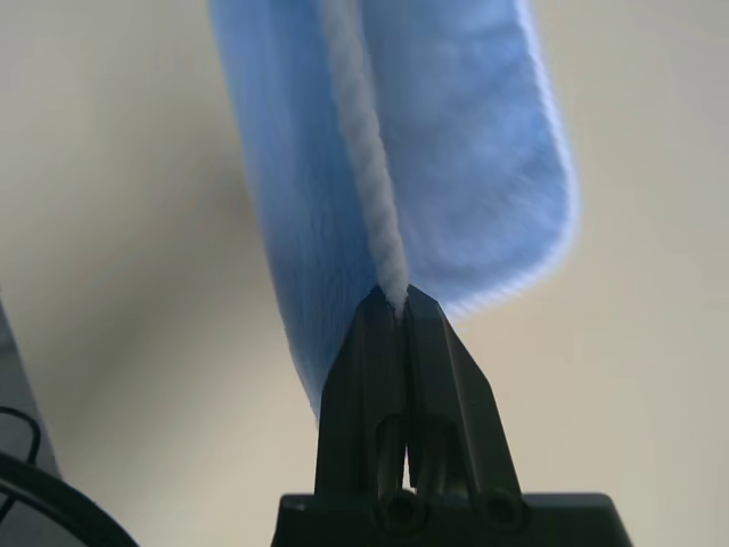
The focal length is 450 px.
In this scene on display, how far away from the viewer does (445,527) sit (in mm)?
63

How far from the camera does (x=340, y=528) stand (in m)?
0.063

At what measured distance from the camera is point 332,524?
0.205 feet

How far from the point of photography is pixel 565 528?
62mm

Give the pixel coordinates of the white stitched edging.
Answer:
(367, 171)

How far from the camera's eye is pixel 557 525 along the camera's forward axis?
62 mm
